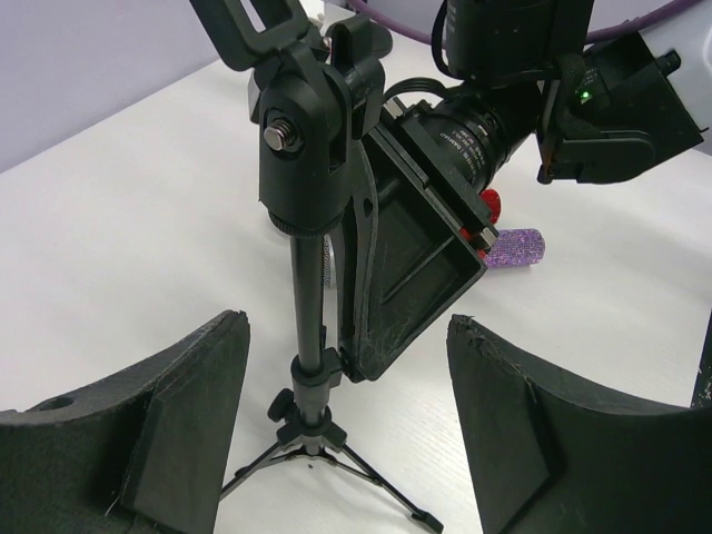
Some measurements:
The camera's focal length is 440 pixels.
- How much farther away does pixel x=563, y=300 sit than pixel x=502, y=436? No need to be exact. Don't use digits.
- Three hundred thirty-two millimetres
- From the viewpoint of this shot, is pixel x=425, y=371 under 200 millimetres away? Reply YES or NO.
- NO
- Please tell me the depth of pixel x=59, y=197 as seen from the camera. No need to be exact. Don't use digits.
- Four hundred sixty-one millimetres
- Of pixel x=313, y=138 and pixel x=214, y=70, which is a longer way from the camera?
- Pixel x=214, y=70
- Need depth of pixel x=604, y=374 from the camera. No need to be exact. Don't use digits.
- Three hundred eighty-five millimetres
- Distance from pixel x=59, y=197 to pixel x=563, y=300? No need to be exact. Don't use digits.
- Five hundred thirty-three millimetres
